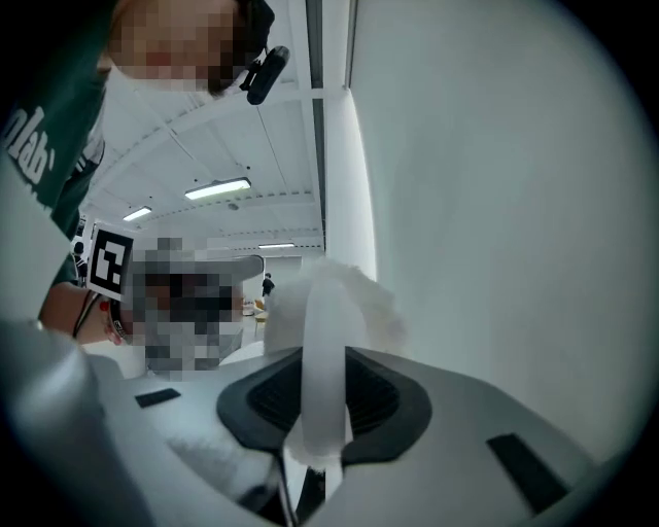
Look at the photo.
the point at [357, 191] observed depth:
60.6cm
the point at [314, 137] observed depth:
136.9cm
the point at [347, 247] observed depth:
58.0cm
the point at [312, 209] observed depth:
331.6cm
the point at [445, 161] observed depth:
15.9cm
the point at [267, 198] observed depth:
276.7cm
